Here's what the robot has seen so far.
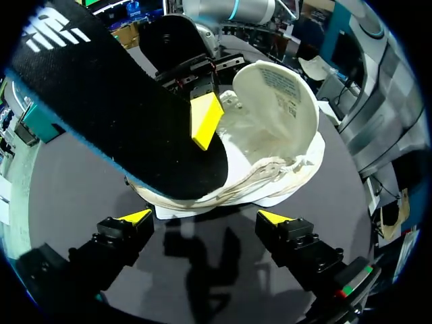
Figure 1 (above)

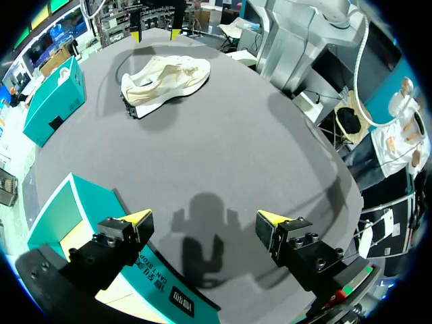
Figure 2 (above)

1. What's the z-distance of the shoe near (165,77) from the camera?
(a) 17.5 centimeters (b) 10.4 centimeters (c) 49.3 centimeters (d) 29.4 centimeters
d
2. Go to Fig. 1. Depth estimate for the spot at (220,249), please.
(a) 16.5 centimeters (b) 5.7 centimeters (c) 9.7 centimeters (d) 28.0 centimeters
a
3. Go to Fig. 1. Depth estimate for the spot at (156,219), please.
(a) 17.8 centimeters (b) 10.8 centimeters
a
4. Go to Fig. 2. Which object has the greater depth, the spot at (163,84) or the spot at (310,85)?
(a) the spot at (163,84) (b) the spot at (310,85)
b
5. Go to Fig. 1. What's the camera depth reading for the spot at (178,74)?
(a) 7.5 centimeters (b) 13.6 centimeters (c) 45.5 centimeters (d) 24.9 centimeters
b
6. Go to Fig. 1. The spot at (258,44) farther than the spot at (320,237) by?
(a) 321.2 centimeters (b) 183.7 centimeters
b
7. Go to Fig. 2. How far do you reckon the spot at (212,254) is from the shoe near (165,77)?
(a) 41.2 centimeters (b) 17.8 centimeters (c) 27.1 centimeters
a
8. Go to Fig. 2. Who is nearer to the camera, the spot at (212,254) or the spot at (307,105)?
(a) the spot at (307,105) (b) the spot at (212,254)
b
